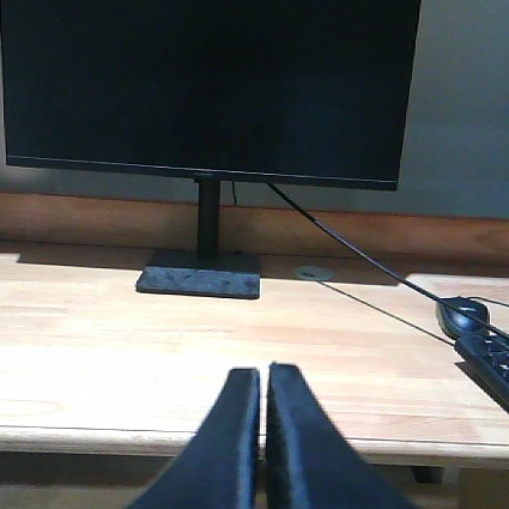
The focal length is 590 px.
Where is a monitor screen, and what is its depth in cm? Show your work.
Location: (204, 83)
Edges: (4, 91), (408, 91)
Span in pixels = 408 - 4 = 404 px
Actual span ≈ 53.7 cm
Depth = focal length · actual span / span in pixels = 590 · 53.7 / 404 = 78.4 cm
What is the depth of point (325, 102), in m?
0.794
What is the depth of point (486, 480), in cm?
56.0
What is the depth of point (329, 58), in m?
0.778
